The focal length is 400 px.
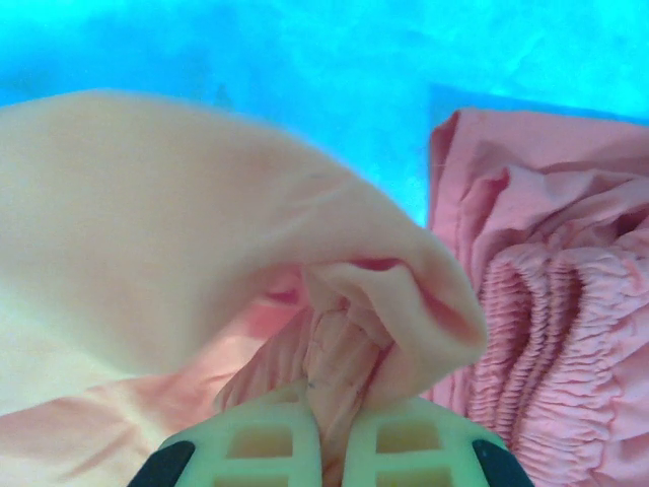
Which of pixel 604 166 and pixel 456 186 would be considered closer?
pixel 456 186

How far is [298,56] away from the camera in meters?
0.186

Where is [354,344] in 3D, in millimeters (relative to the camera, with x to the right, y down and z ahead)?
(6, 20, 83)

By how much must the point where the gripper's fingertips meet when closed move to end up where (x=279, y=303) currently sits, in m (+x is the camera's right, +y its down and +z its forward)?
(-0.019, -0.013, 0.065)

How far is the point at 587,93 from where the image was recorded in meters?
0.222

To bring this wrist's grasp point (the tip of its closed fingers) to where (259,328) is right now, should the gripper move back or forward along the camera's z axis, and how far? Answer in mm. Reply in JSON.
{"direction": "forward", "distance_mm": 71}

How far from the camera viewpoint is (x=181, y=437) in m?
0.065

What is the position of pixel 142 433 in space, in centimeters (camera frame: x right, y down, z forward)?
(-7.7, 7.8, 16.6)

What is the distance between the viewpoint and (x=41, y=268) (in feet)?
0.484

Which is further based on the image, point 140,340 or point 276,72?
point 276,72

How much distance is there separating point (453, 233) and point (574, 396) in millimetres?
90

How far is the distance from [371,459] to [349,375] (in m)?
0.022

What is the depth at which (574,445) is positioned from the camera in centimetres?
17.9

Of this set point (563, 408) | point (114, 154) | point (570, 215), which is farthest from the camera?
point (570, 215)

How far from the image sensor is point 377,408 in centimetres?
7.4

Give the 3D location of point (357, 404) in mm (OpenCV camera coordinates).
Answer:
(6, 30, 76)

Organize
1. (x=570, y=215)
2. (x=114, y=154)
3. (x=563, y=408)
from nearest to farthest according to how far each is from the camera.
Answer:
1. (x=114, y=154)
2. (x=563, y=408)
3. (x=570, y=215)

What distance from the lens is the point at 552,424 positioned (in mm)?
177

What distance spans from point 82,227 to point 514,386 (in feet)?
0.653

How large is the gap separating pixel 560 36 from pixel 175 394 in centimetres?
26.7

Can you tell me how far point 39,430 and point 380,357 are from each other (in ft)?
0.517

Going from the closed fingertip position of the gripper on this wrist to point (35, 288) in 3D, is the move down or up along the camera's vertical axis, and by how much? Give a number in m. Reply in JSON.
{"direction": "up", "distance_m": 0.020}

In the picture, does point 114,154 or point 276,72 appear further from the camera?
point 276,72

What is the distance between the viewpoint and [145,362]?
157 millimetres

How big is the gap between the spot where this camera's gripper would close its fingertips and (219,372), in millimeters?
90

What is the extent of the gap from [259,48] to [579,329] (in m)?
0.186

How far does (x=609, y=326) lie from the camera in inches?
6.77
